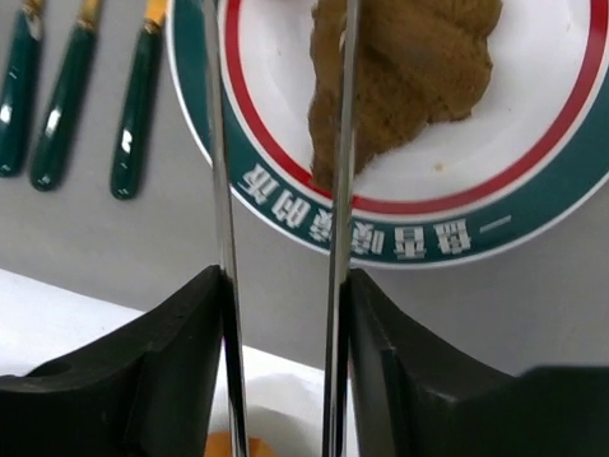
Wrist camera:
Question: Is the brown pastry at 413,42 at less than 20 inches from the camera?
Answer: yes

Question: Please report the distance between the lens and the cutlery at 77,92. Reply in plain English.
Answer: The range from the camera to the cutlery at 77,92 is 9.6 inches.

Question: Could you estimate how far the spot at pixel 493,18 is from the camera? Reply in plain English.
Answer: Measured from the camera, the spot at pixel 493,18 is 7.0 inches away.

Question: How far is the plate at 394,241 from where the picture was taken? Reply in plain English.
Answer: The scene depth at the plate at 394,241 is 8.5 inches.

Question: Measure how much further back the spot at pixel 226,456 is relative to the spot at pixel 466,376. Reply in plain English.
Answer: Measured from the camera, the spot at pixel 226,456 sits behind the spot at pixel 466,376 by 6.4 inches.

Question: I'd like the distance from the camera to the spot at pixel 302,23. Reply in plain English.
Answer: Along the camera's viewing axis, the spot at pixel 302,23 is 8.7 inches out.

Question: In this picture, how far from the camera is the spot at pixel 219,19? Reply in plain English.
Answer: The spot at pixel 219,19 is at a depth of 8.6 inches.

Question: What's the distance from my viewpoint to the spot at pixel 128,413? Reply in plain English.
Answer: The image puts the spot at pixel 128,413 at a depth of 2.8 inches.

